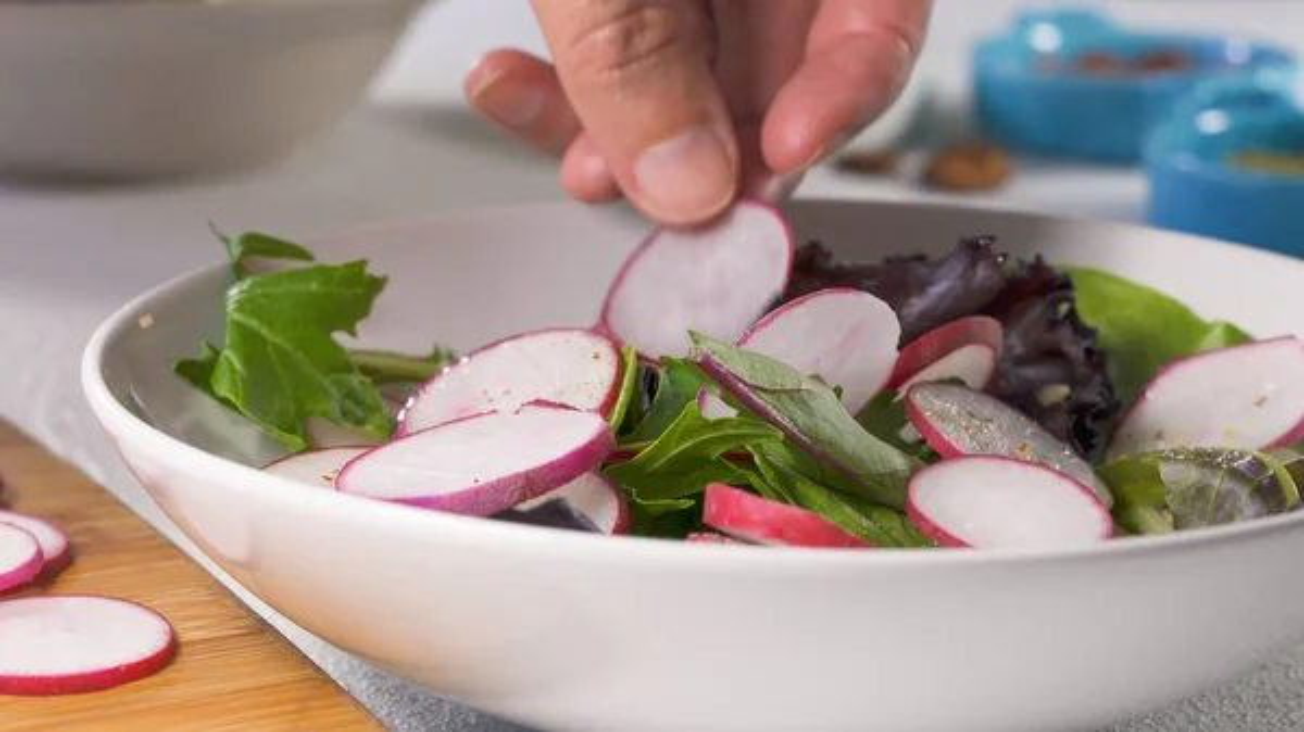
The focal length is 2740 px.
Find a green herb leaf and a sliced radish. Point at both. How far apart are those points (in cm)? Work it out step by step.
Green herb leaf: at (809, 418), depth ~ 46.9 cm
Sliced radish: at (483, 461), depth ~ 45.1 cm
Offset in the image plane ~ 5.5 cm
Depth offset = 46.9 - 45.1 = 1.8 cm
Total distance = sqrt(offset in the image plane**2 + depth offset**2) = sqrt(5.5**2 + 1.8**2) = 5.8 cm
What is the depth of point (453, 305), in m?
0.618
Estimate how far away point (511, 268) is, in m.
0.624
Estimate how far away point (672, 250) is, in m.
0.582
